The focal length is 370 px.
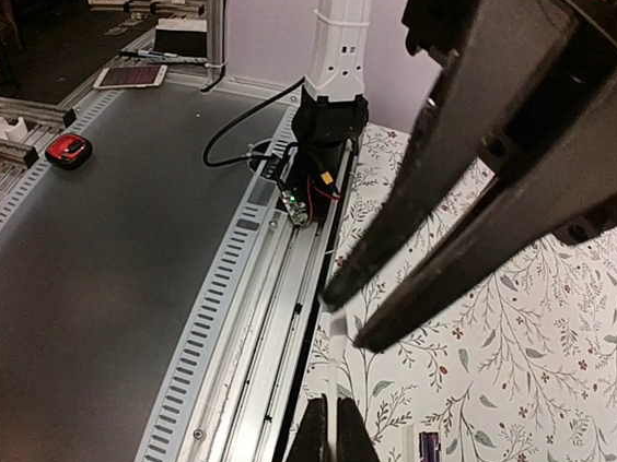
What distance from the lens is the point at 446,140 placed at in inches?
2.39

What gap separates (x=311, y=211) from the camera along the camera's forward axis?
49.8cm

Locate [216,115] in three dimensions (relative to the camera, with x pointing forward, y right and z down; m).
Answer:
(0.621, -0.163, -0.202)

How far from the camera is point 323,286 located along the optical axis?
0.44 meters

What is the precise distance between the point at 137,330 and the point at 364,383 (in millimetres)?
255

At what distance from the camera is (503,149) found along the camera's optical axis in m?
0.10

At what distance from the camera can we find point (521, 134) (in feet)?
0.31

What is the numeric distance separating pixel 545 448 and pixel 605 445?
0.11 metres

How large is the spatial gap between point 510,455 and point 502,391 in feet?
0.27

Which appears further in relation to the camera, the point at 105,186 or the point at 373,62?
the point at 373,62

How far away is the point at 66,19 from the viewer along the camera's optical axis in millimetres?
2757

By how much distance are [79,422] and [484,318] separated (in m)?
0.49

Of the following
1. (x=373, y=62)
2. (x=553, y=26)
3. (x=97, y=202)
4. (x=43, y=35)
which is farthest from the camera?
(x=43, y=35)

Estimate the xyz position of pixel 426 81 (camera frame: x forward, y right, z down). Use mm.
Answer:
(612, 210, -269)

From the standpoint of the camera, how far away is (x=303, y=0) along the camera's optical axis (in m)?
0.55

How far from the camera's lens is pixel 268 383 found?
0.36 m

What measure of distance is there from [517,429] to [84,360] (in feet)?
1.62

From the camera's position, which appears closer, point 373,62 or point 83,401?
point 83,401

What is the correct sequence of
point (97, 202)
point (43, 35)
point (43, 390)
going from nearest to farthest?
point (43, 390) → point (97, 202) → point (43, 35)

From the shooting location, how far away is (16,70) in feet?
7.02

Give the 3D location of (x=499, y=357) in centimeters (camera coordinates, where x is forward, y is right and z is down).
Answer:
(40.3, 23.4, 15.9)

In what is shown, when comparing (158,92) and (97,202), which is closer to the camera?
(97,202)

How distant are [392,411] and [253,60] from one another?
63.3 cm
